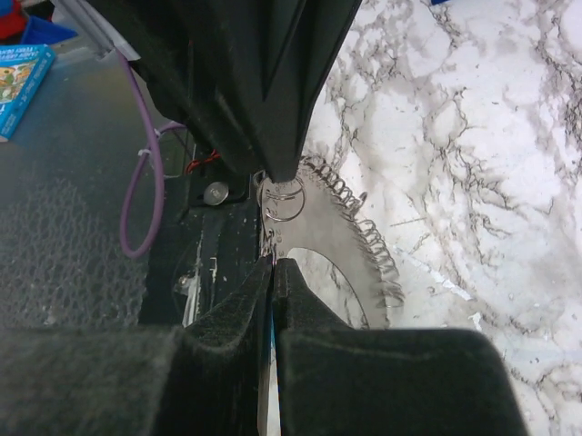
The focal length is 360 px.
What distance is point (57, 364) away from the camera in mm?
32

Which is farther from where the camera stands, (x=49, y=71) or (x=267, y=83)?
(x=49, y=71)

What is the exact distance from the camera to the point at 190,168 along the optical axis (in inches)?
16.82

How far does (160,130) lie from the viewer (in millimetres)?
476

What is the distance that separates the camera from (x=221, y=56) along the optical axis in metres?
0.093

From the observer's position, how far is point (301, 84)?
0.123 meters

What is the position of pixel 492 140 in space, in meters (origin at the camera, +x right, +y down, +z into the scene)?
(0.190, -0.075, 0.338)

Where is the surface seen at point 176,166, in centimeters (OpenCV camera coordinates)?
(-14.3, -6.5, 44.0)

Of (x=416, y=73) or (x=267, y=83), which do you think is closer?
(x=267, y=83)

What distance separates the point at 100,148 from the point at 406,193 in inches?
16.48

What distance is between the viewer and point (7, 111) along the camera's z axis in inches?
22.92

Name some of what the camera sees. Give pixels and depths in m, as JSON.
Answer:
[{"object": "marble table", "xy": [473, 136], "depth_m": 0.345}]

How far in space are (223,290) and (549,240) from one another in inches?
11.25

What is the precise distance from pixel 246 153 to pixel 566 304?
0.264m

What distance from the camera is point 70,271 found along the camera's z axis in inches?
16.25

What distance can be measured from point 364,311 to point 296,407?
283 millimetres

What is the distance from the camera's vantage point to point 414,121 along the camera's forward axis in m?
0.373

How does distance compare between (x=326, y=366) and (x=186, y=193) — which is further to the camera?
(x=186, y=193)
